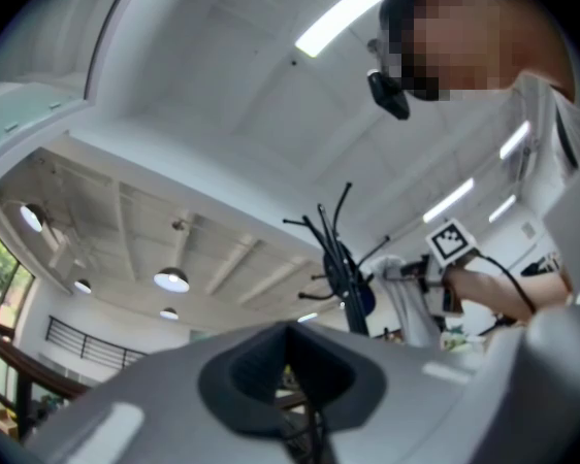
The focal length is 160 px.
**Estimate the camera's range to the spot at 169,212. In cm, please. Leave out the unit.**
258.1

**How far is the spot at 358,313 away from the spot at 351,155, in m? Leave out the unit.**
2.737

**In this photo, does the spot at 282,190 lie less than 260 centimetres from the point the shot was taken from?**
Yes

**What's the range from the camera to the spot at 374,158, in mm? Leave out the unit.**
2485

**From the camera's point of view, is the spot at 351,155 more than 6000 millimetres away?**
No

